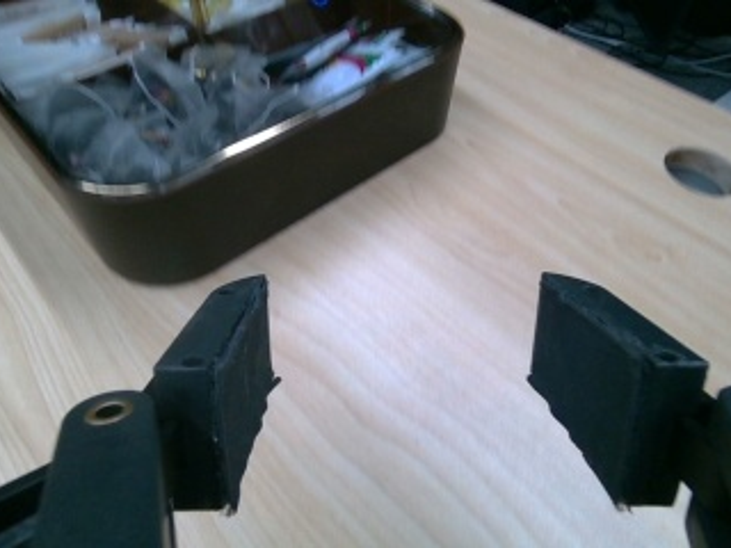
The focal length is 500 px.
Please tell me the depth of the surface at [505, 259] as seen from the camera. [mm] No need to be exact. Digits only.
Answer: 277
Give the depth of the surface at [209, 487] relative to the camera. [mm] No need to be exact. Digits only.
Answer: 71
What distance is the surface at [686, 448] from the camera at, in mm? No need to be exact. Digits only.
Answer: 68
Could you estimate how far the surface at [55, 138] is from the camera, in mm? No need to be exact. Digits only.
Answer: 242
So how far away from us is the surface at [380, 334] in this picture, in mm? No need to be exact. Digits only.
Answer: 244
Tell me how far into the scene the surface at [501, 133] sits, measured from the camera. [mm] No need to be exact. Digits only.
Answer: 347
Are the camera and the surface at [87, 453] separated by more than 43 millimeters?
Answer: yes
